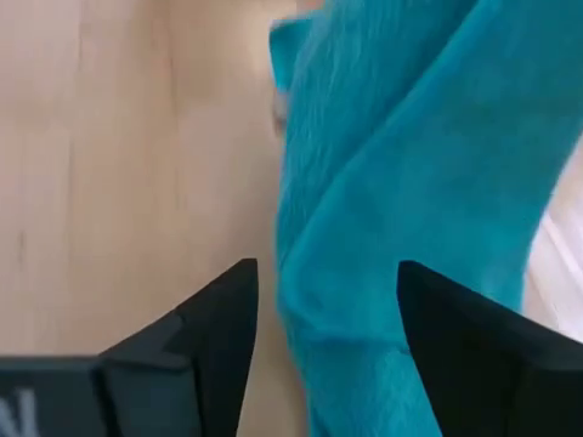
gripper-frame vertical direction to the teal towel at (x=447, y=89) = up
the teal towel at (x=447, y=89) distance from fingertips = 2.5 inches
